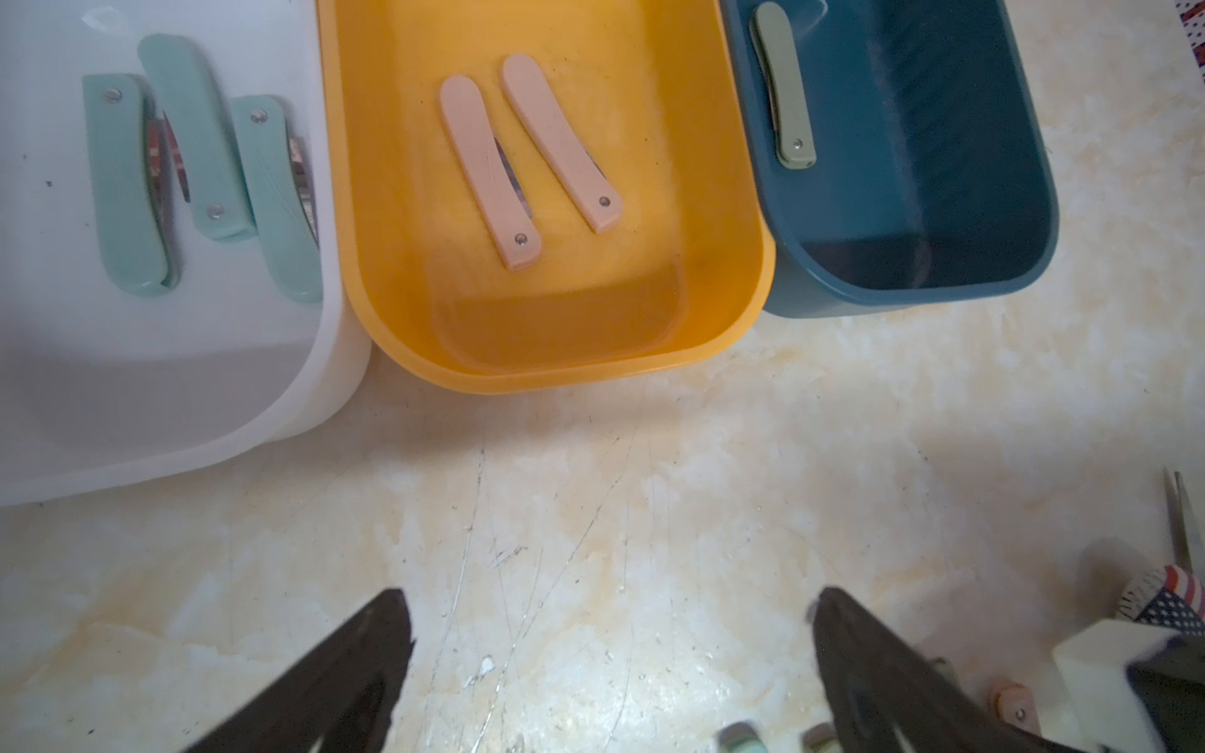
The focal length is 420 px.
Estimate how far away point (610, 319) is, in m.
0.221
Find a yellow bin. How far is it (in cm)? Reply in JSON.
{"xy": [637, 299], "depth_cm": 22.5}
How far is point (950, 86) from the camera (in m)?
0.251
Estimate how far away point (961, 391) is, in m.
0.257
